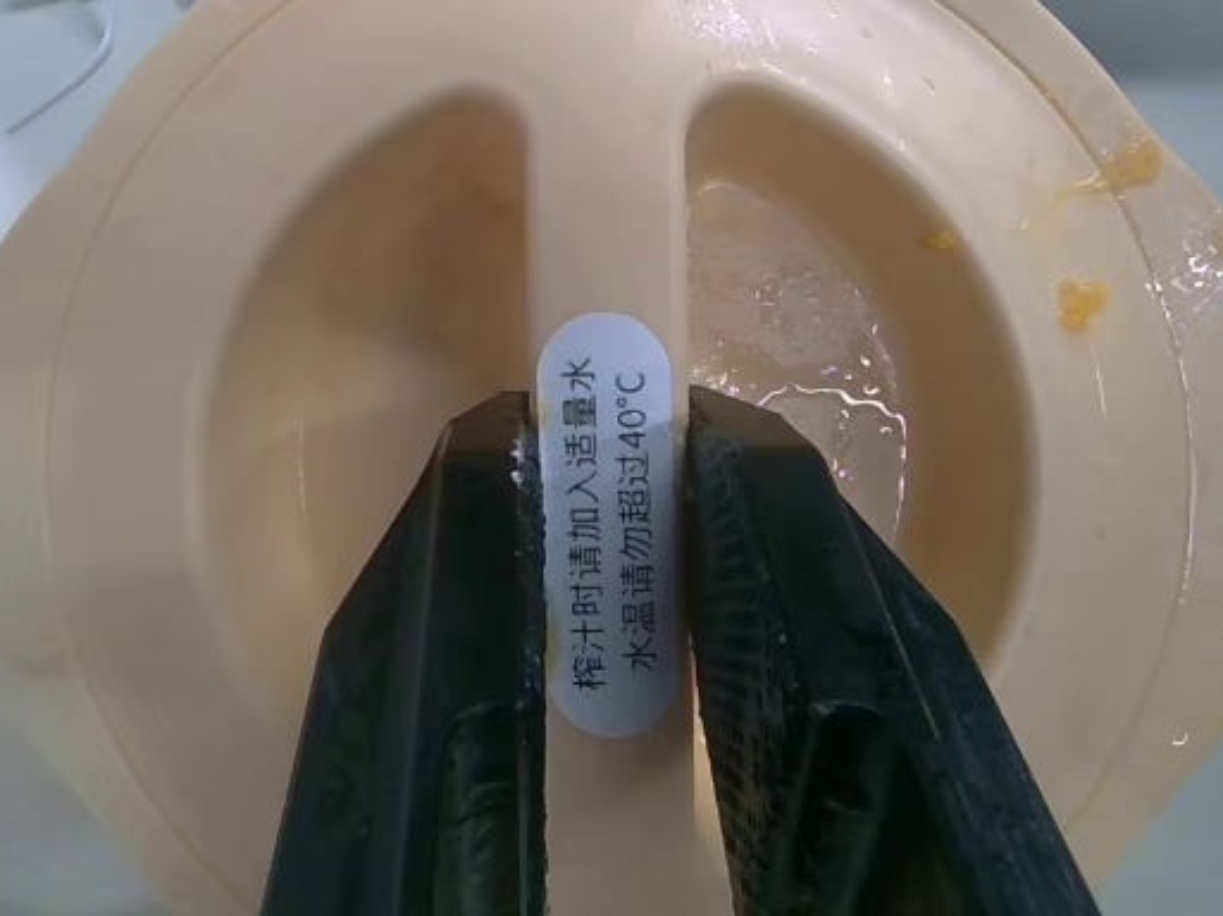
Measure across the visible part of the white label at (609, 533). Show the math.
Physical size ≈ 3.9 cm
Opposite edges: (601, 313), (618, 735)
Size in the image = √((618 − 601)² + (735 − 313)²) = 422 px
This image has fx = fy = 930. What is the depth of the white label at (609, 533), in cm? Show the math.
Distance from the camera = focal length × physical size ÷ size in the image = 930 × 3.9 ÷ 422 = 8.6 cm
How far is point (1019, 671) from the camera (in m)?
0.093
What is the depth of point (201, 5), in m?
0.103
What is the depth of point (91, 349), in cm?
9.6
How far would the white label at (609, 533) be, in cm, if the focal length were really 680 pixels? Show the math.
Distance from the camera = focal length × physical size ÷ size in the image = 680 × 3.9 ÷ 422 = 6.3 cm
